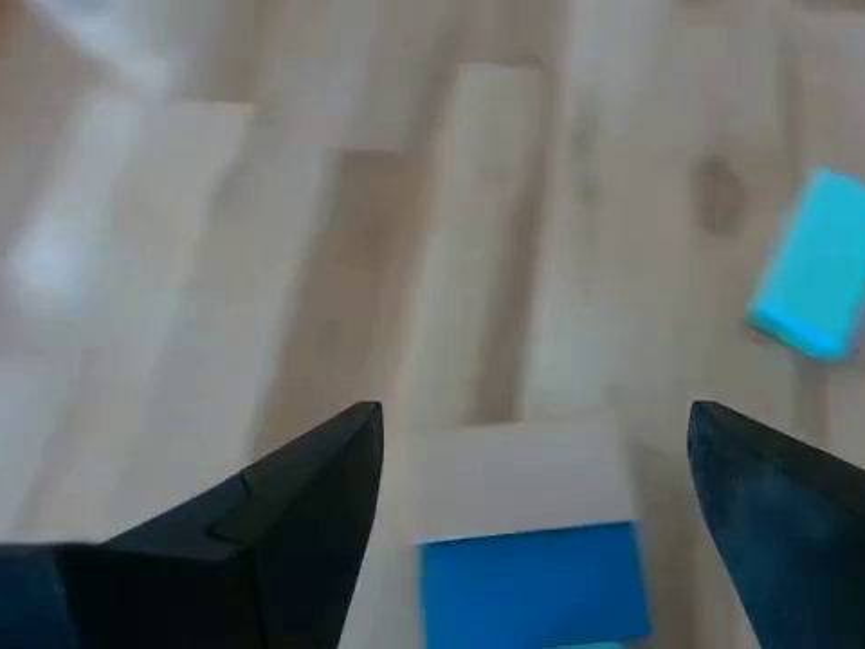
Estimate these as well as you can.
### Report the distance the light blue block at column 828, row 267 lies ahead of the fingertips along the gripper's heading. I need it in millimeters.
88

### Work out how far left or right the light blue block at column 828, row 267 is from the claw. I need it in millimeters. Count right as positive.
100

